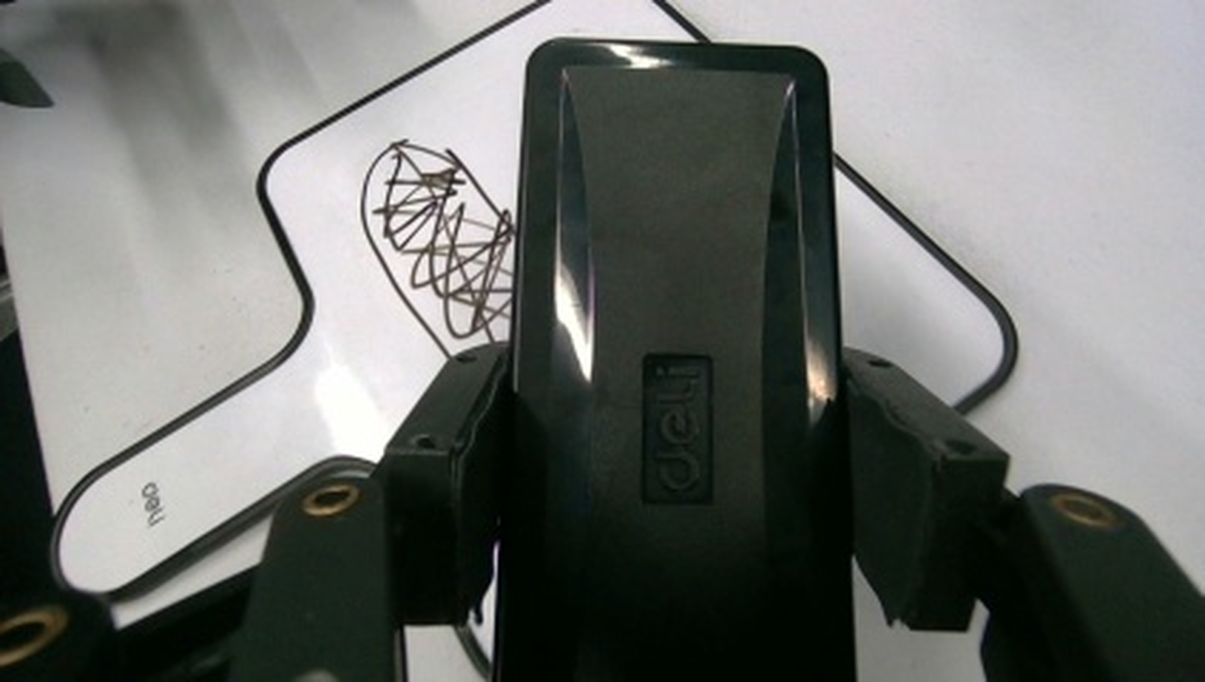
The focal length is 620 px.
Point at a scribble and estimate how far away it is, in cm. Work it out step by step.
Position in the image: (436, 228)
Opposite edges: (393, 283), (493, 203)
Apparent size = sqrt((493 - 393)^2 + (283 - 203)^2) = 128 px
True size: about 4.1 cm
Depth = focal length * true size / apparent size = 620 * 4.1 / 128 = 19.9 cm
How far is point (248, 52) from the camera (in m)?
0.257
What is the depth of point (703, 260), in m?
0.079
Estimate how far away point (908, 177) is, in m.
0.187
